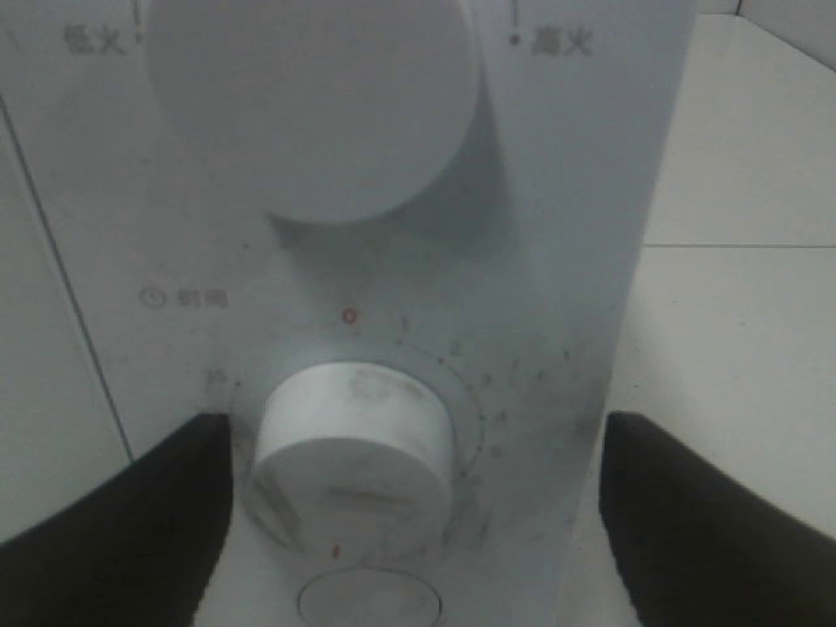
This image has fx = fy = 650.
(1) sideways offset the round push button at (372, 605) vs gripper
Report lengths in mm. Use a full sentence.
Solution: The left/right gap between the gripper fingers and the round push button at (372, 605) measures 11 millimeters left.
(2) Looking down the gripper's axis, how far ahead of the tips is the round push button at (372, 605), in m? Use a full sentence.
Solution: Measured along the approach axis, the fingertips are short of the round push button at (372, 605) by 0.024 meters.
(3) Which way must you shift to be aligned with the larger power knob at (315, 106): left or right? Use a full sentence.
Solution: To reach the larger power knob at (315, 106), the hand has to go left.
